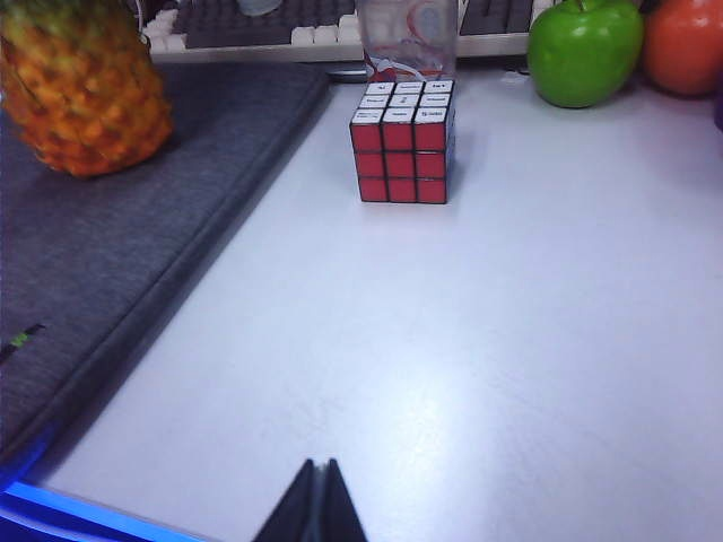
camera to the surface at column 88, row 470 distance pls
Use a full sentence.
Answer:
The surface at column 88, row 470 lies at roughly 9 inches from the camera.
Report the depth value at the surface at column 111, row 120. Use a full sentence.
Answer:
From the lens, the surface at column 111, row 120 is about 13 inches away.
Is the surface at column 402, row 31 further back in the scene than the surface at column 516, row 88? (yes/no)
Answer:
no
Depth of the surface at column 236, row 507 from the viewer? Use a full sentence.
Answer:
The depth at the surface at column 236, row 507 is 8 inches.
